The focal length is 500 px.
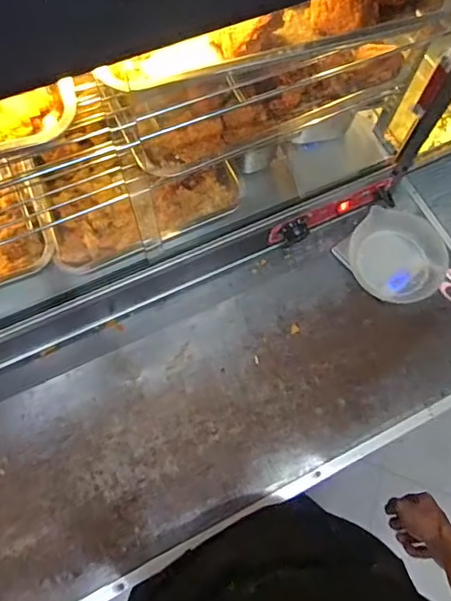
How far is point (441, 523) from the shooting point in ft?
2.38

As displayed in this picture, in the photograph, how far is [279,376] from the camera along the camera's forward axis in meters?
0.80

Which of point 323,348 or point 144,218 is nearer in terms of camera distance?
point 144,218

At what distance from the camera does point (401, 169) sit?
791 mm

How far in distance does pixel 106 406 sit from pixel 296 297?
0.34 meters

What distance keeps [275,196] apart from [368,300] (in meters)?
0.23

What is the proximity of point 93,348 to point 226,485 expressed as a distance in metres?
0.29

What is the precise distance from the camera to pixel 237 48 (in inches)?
19.33

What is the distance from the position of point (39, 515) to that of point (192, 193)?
497mm

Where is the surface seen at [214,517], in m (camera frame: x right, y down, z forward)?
(-0.016, 0.296, 0.756)

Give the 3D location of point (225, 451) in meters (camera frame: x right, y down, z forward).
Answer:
(0.000, 0.215, 0.776)

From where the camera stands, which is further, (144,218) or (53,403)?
(53,403)

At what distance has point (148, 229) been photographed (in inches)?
28.38

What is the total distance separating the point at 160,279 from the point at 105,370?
0.17 m

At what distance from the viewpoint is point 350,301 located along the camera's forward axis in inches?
32.91

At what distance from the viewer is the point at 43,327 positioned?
2.605 feet

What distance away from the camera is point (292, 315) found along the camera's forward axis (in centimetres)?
83.5

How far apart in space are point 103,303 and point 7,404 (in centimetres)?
20.3

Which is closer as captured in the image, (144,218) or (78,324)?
(144,218)

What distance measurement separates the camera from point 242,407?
786 mm

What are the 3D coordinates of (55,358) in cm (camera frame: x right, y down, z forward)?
(-27.0, 8.8, 81.6)
